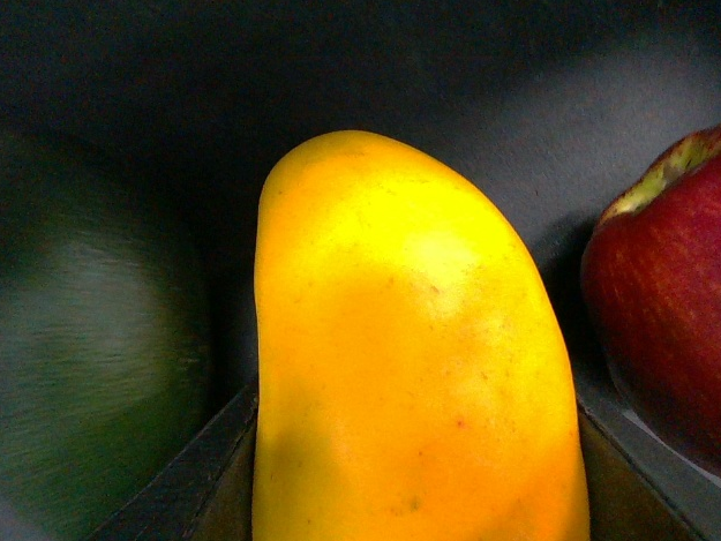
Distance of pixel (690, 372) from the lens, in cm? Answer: approx. 9.0 cm
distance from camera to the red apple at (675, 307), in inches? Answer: approx. 3.6 in
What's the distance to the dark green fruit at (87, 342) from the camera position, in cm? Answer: approx. 8.5 cm
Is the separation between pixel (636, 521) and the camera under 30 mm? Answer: no
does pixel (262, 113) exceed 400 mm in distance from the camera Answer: no
